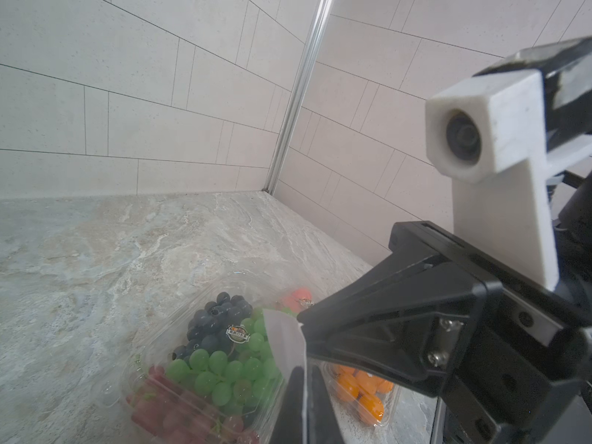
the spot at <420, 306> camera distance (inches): 4
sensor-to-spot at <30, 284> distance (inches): 12
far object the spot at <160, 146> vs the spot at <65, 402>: spot at <160, 146>
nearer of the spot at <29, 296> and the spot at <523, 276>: spot at <523, 276>
